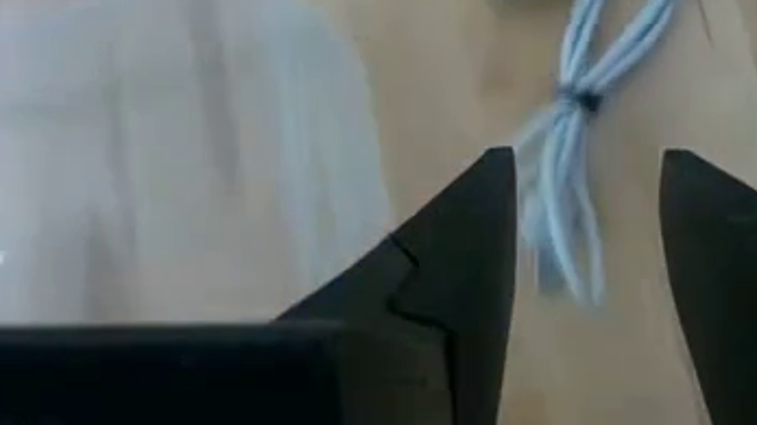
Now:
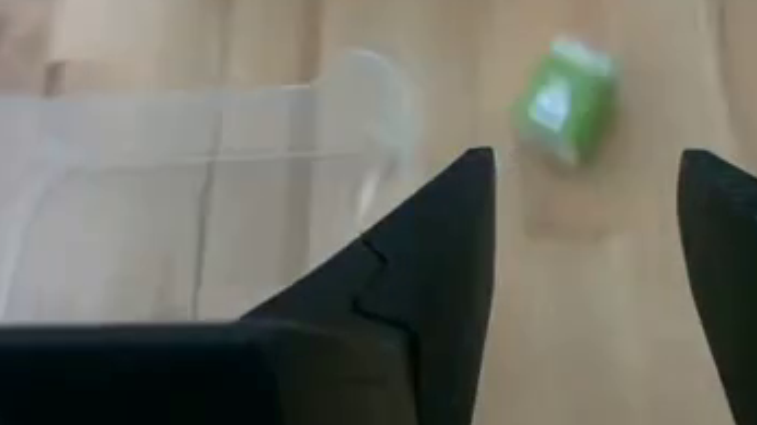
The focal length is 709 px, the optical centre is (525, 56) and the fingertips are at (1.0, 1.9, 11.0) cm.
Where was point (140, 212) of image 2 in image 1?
[47, 154]
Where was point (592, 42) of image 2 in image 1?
out of view
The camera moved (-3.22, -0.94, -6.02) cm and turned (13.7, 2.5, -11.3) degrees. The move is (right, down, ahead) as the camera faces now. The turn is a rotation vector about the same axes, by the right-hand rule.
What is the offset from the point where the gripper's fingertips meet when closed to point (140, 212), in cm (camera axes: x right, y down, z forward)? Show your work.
Match in image 1: (47, 154)
Lens distortion: small
Corrected for the turn = (47, 154) rotated by (-13.7, -2.5, 11.3) degrees = (-52, 231)
Parallax in x = -52 - 140 = -192 px
Pixels from centre = -52 - 525 = -577 px
Depth = (focal length · move right - pixels from centre · move ahead) / parallax = (709 · (-3.22) - (-577) · (-6.02)) / (-192) = (-2282.98 - 3473.54) / (-192) = -5756.52 / (-192) = 30.0 cm
Right of the camera ≈ -16.5 cm
Down from the camera ≈ 6.6 cm
Offset = (right, down, depth) - fingertips = (-16.5, 6.6, 30.0) - (1.0, 1.9, 11.0) = (-17.5, 4.7, 19.0) cm
Would closing now pinch that exact spot? no
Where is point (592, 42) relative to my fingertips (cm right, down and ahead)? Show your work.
Match in image 1: out of view, so can't triangulate
Depth by eye ≈ 31.7 cm
Right of the camera = (x - centre x) · depth / focal length = (592 - 525) · 31.7 / 709 = 3.0 cm
Down from the camera = (y - centre y) · depth / focal length = (42 - 56) · 31.7 / 709 = -0.6 cm
Offset = (right, down, depth) - fingertips = (3.0, -0.6, 31.7) - (1.0, 1.9, 11.0) = (2.0, -2.5, 20.7) cm
Would closing now pinch that exact spot? no
